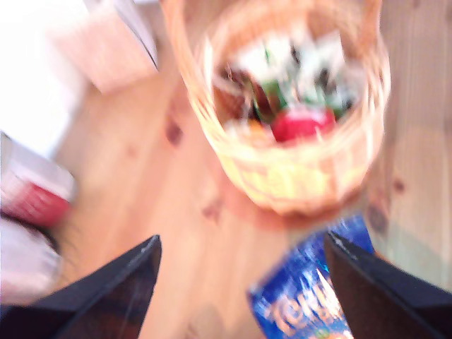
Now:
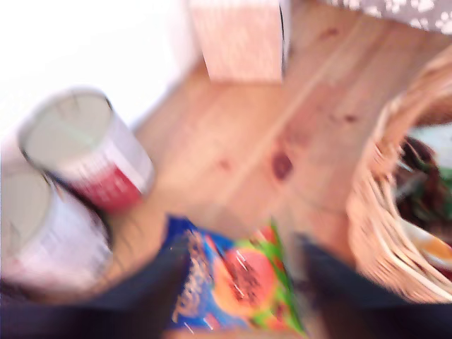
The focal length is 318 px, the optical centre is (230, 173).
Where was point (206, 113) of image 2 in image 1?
[106, 120]
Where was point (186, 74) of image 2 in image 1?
[82, 97]
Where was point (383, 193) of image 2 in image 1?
[206, 110]
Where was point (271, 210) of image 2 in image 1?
[174, 170]
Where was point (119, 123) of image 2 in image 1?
[21, 148]
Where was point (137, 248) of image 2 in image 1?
[78, 243]
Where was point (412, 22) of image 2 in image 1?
out of view
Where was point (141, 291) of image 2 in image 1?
on the gripper
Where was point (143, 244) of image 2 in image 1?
[83, 238]
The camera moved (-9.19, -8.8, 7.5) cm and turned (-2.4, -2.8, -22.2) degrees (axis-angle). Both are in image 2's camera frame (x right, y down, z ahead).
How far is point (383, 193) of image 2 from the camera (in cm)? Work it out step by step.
In image 1: (206, 110)
Lens distortion: small
Corrected for the turn = (206, 110) rotated by (2.4, 2.8, 22.2) degrees = (249, 95)
Parallax in x = 249 - 383 = -134 px
Pixels from centre = 249 - 230 = 19 px
Depth = (focal length * move right - pixels from centre * move ahead) / parallax = (318 * (-9.19) - 19 * 7.5) / (-134) = (-2922.42 - 142.5) / (-134) = -3064.92 / (-134) = 22.9 cm
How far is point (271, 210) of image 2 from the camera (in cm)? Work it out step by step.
In image 1: (174, 170)
Lens distortion: small
Corrected for the turn = (174, 170) rotated by (2.4, 2.8, 22.2) degrees = (197, 139)
Parallax in x = 197 - 271 = -74 px
Pixels from centre = 197 - 230 = -33 px
Depth = (focal length * move right - pixels from centre * move ahead) / parallax = (318 * (-9.19) - (-33) * 7.5) / (-74) = (-2922.42 - (-247.5)) / (-74) = -2674.92 / (-74) = 36.1 cm
